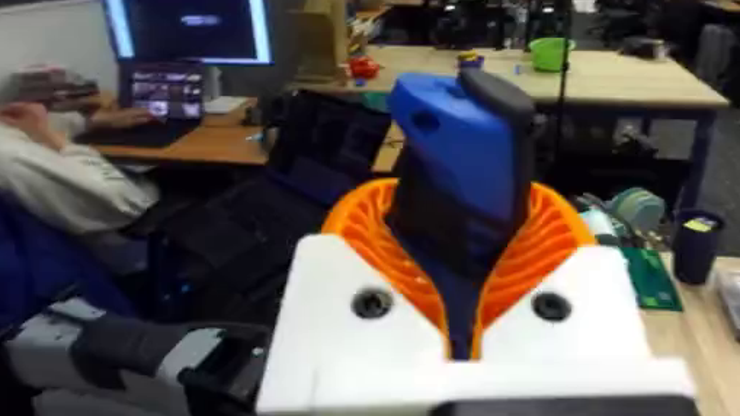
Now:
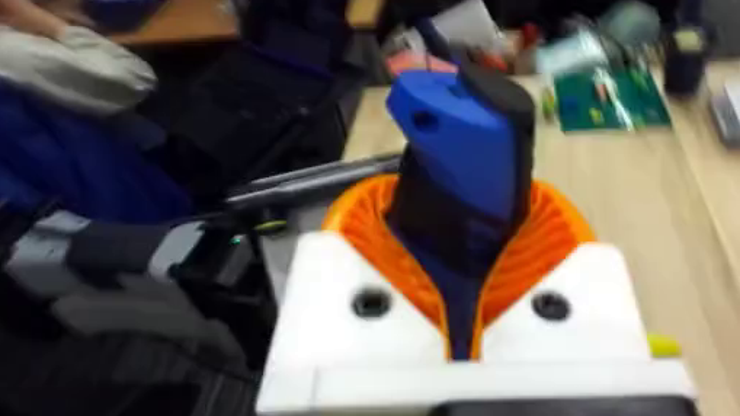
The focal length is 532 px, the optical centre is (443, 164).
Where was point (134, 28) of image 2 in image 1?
[161, 145]
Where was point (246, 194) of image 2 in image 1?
hidden
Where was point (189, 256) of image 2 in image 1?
[204, 362]
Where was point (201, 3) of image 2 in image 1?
[232, 132]
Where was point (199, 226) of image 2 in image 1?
[218, 333]
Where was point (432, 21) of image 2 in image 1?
hidden
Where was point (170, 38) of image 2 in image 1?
[195, 159]
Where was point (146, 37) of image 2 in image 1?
[171, 154]
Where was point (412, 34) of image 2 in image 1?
hidden
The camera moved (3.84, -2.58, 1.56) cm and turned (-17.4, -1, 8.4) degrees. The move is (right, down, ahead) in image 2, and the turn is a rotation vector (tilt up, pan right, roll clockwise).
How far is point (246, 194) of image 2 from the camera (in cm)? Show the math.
Match in image 1: hidden, so can't triangulate
Depth by eye ≈ 32.0 cm
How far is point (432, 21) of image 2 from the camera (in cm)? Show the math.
Match in image 1: hidden, so can't triangulate
Depth by eye ≈ 111.2 cm
